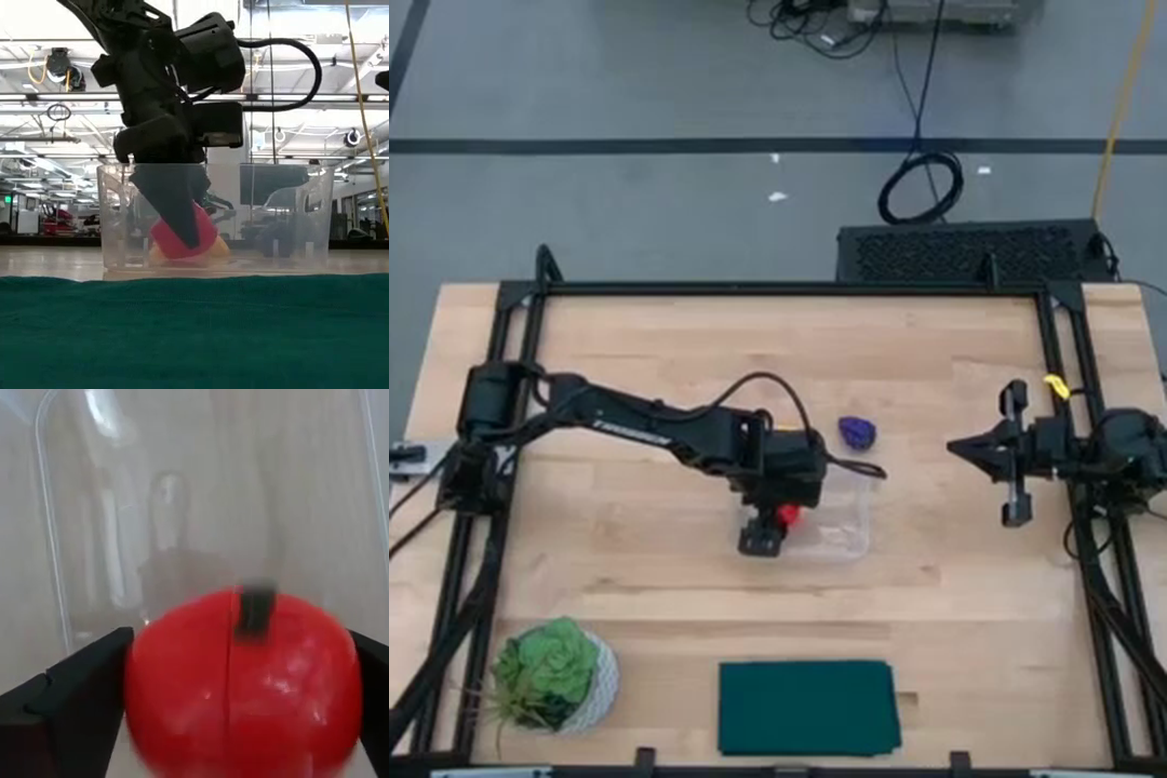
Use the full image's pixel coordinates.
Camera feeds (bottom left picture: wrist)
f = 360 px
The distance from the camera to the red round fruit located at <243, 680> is 7.1 cm.
